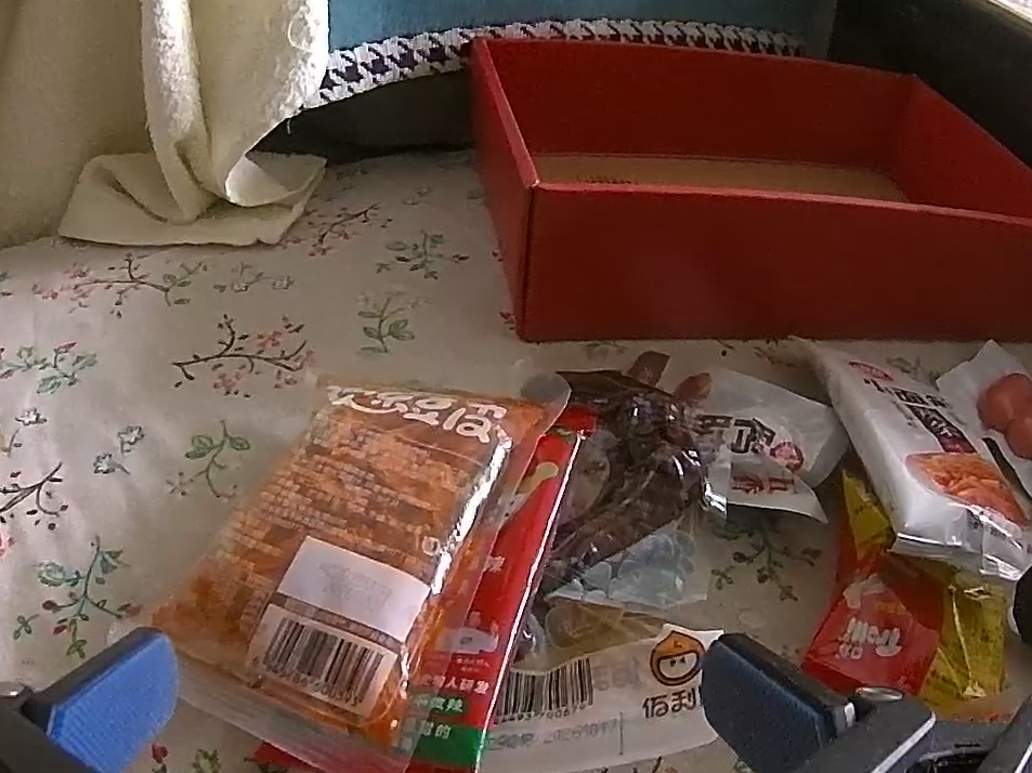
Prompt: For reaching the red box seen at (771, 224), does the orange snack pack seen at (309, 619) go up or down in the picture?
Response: up

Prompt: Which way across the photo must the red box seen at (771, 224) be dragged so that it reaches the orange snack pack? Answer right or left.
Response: left

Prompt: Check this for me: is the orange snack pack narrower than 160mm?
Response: yes

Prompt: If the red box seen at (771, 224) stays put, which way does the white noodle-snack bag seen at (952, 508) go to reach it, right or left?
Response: left

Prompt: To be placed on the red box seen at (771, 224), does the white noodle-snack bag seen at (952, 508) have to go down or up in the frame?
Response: up

